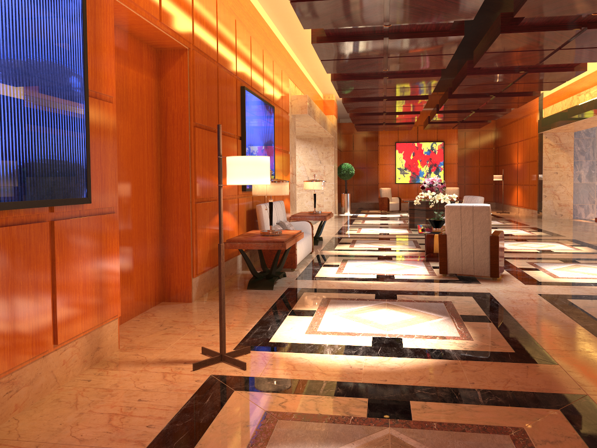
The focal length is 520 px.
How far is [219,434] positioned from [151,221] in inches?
119

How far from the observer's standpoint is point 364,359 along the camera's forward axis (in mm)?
3652

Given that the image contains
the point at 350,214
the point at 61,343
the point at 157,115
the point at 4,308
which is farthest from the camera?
the point at 350,214

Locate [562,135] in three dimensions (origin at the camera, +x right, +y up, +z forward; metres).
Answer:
(8.30, 2.13, 16.25)

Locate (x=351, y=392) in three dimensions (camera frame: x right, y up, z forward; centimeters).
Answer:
(32, -113, 308)

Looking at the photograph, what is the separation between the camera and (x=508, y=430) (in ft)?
8.52

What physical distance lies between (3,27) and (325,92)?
14829mm

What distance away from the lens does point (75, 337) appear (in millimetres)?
3331

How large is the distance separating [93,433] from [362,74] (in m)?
8.82

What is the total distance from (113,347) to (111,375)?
489 millimetres

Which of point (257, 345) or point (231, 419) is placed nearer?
point (231, 419)

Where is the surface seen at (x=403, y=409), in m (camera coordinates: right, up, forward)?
(0.58, -1.14, 2.85)

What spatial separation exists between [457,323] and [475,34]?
7.55 meters

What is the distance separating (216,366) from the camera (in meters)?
3.54

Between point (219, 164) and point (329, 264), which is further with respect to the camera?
point (329, 264)

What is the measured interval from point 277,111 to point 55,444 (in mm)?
7707

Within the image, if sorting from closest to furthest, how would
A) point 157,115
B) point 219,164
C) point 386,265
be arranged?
point 219,164 → point 157,115 → point 386,265

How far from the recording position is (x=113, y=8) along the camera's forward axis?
3.81 m

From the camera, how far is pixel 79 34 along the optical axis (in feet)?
10.7

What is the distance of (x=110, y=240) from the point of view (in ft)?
12.2

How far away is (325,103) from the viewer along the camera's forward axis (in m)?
17.4

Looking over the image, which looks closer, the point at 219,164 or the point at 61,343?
the point at 61,343

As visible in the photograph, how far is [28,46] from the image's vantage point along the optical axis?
2783 mm
